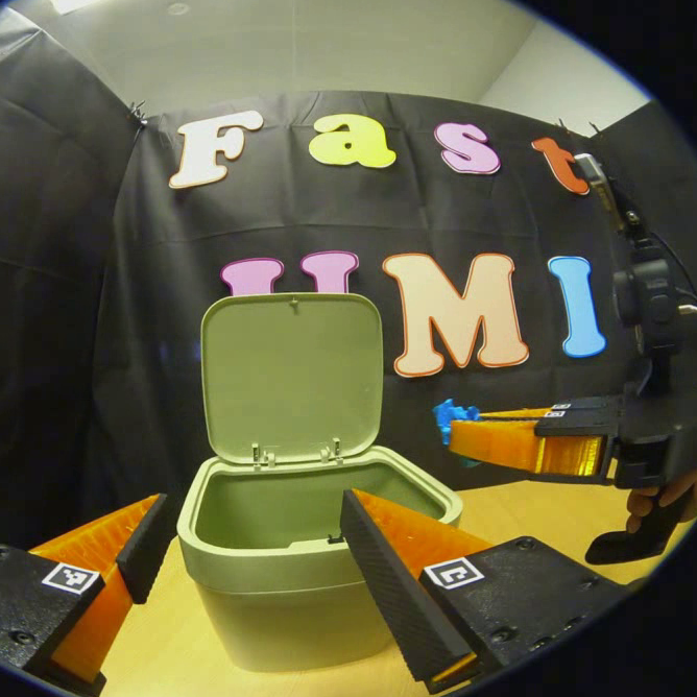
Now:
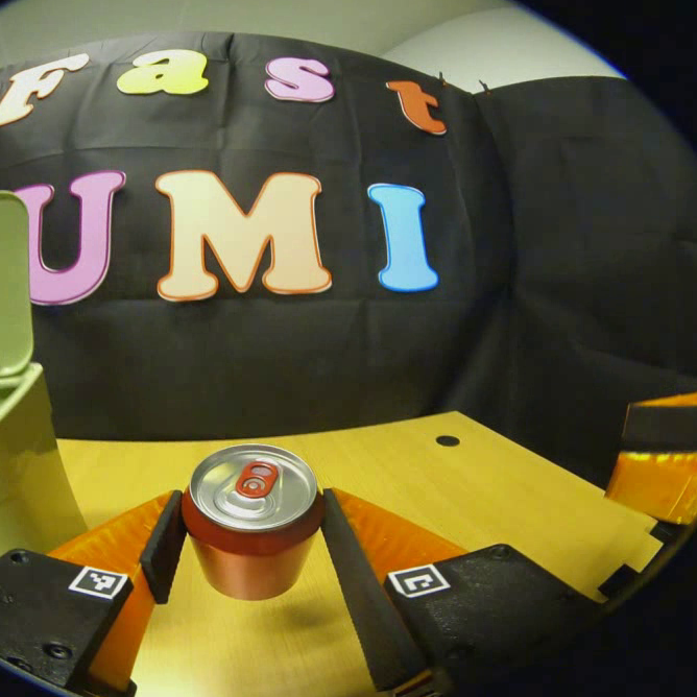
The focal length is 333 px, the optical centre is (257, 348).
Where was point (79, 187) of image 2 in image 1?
[311, 265]
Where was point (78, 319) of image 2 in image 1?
hidden
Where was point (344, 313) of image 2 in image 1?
[537, 380]
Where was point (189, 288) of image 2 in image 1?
[422, 366]
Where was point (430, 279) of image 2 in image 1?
[600, 344]
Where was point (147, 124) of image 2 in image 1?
[357, 201]
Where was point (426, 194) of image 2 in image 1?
[590, 262]
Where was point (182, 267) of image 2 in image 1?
[414, 347]
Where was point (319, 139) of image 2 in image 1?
[502, 214]
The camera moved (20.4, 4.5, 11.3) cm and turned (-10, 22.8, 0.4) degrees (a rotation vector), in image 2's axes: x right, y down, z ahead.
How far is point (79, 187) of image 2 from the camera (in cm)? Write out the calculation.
Same point in image 1: (311, 265)
Lens distortion: too large to triangulate
Depth ≈ 54.0 cm
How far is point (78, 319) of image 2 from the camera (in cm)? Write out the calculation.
Same point in image 1: hidden, so can't triangulate
Depth ≈ 59.8 cm
